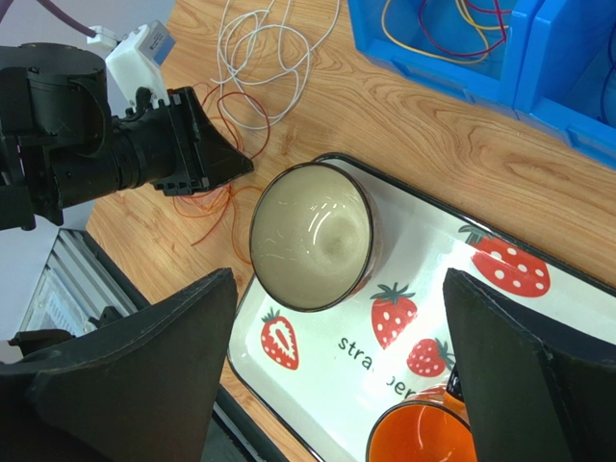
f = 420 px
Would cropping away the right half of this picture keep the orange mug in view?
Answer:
no
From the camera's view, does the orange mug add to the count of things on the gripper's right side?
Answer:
yes
